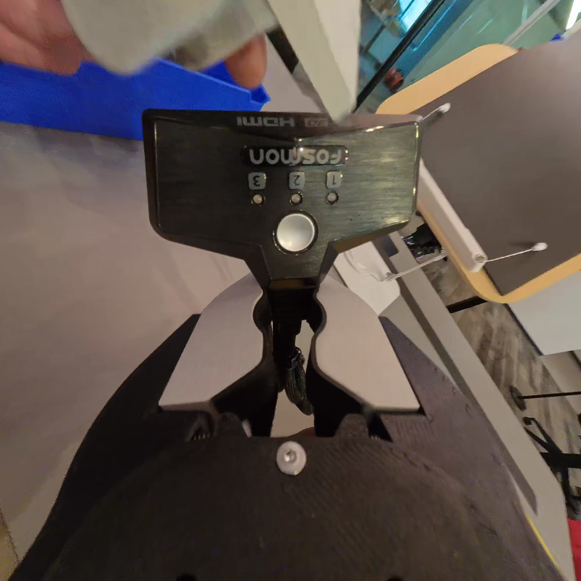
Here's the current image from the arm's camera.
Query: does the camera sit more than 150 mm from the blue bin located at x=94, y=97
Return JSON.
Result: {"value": true}
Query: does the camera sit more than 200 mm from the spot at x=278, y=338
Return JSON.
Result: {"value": false}
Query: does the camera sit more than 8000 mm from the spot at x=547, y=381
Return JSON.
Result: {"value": false}
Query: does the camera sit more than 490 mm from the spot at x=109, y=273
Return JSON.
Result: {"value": false}
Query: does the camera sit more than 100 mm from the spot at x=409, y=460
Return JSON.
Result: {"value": false}
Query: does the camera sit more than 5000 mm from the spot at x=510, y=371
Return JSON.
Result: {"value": false}
